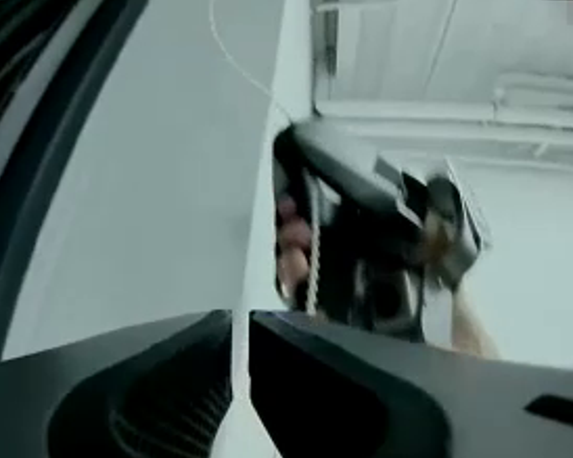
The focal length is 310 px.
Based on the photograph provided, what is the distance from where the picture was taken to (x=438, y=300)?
20.4cm

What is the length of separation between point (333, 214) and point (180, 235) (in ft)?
0.466

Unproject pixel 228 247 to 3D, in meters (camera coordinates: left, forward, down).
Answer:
(0.048, 0.268, 0.017)

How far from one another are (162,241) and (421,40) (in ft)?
5.997

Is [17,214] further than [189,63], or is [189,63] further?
[189,63]

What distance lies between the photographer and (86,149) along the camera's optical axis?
31.4 centimetres

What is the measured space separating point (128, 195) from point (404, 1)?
1641 mm

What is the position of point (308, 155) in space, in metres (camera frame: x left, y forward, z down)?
(-0.013, 0.175, -0.040)

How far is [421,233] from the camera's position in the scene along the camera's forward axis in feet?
0.683

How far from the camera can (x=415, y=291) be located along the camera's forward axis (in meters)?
0.197

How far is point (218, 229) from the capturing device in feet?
0.897

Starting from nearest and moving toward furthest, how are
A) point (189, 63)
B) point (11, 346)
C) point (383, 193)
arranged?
point (383, 193) → point (11, 346) → point (189, 63)

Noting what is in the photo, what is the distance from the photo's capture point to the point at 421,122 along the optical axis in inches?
63.93

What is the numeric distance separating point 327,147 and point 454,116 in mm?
1701

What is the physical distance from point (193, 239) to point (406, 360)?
0.749ft

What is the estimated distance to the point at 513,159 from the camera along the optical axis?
1939 millimetres

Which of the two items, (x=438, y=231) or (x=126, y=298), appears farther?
(x=126, y=298)

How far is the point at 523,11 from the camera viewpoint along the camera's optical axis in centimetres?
121.6

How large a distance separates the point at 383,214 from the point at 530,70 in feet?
7.189

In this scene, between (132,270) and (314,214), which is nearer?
(314,214)

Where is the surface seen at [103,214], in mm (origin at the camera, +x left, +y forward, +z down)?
(182, 288, -9)

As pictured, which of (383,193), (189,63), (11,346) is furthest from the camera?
(189,63)

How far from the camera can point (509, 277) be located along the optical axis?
1762 millimetres
